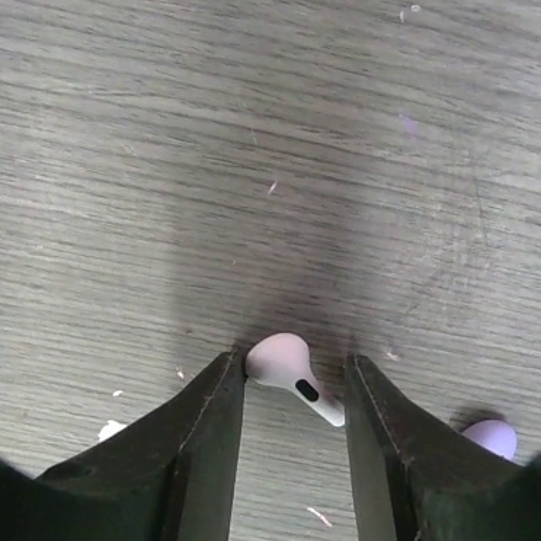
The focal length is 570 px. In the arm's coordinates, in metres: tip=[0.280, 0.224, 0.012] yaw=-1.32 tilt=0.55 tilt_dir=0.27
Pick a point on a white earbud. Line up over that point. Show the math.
White earbud: at (278, 361)
Spot straight below the gripper: (293, 367)
Offset right in the image ≈ -0.004 m
Offset up in the image ≈ 0.002 m
Image right, in the arm's axes = (cos(yaw), sin(yaw)) = (cos(-1.32), sin(-1.32)) = (0.248, -0.969)
Image up, in the arm's axes = (-sin(yaw), cos(yaw)) = (0.969, 0.248)
Move = offset right × image right + offset up × image up = -0.004 × (0.248, -0.969) + 0.002 × (0.969, 0.248) = (0.001, 0.004) m
Goal = tip + move = (0.280, 0.224) + (0.001, 0.004) = (0.281, 0.228) m
Length of the move = √(0.001² + 0.004²) = 0.004 m
Lined up to begin with (within 0.02 m)? 0.004 < 0.02, so yes
